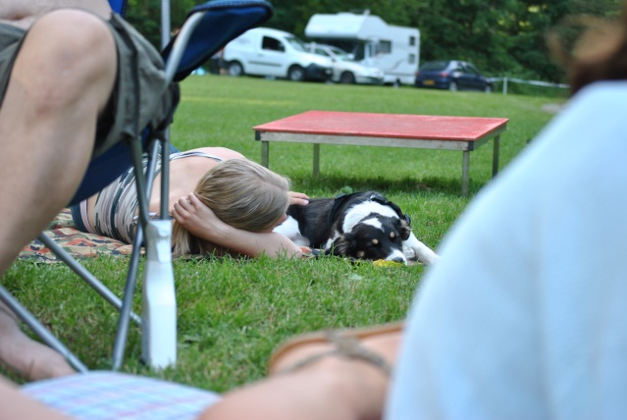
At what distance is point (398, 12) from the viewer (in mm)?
41781

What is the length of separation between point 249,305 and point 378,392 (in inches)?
65.4

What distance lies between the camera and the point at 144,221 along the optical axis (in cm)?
229

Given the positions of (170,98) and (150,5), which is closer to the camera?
(170,98)

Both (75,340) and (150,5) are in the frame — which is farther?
(150,5)

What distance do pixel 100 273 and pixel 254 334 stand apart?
840mm

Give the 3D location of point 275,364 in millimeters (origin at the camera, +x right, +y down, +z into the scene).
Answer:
(-60, 243, 1407)

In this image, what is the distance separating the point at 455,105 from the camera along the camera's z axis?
18766 mm

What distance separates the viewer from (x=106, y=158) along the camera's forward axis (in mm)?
2402

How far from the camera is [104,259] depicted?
3.46 meters

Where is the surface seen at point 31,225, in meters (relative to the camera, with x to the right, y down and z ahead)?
(-0.61, 0.03, 1.92)

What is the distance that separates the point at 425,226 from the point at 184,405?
3.43 m

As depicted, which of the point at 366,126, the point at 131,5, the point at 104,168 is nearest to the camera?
the point at 104,168

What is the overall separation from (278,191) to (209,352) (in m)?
1.47

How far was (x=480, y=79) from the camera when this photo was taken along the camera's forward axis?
31.9 meters

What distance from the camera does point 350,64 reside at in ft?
105

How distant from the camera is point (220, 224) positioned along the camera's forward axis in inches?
147

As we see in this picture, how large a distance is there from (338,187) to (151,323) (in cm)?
462

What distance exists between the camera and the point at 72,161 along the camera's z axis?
1948mm

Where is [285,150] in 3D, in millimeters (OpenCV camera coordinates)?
(-303, -633, 9547)

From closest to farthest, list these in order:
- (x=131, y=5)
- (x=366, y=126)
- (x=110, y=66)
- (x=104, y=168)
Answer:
(x=110, y=66)
(x=104, y=168)
(x=366, y=126)
(x=131, y=5)

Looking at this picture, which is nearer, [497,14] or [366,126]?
[366,126]

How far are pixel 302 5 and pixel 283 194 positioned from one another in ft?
128
